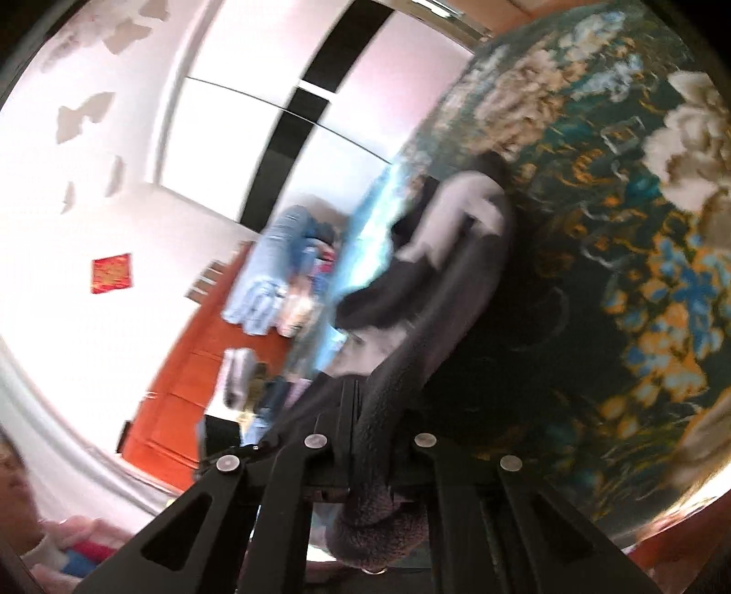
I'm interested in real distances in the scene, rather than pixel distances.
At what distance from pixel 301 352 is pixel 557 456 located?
3.789ft

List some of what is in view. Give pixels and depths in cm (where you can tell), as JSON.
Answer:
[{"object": "orange cabinet", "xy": [183, 366], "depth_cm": 121.8}, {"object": "floral carpet", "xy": [639, 273]}]

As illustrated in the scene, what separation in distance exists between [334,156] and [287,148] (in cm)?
36.3

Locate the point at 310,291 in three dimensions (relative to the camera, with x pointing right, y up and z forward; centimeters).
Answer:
(-27.8, 11.5, 141.8)

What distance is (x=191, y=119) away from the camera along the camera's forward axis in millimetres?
1537

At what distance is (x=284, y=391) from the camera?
0.769 metres

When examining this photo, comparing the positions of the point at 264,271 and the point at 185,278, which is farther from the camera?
the point at 185,278

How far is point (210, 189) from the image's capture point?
2.001 meters

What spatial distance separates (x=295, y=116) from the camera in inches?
62.27

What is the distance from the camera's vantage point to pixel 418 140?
106.5 centimetres

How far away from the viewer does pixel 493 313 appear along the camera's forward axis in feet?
0.813

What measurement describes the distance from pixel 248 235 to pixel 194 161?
2.851 feet

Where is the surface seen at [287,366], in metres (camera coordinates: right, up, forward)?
(-0.402, -0.272, 1.410)

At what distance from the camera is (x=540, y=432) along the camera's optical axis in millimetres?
149

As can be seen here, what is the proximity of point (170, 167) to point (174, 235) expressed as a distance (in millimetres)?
738

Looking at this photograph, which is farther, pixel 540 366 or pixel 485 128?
pixel 485 128

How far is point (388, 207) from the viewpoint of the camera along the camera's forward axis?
38.24 inches

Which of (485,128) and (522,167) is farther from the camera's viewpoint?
(485,128)
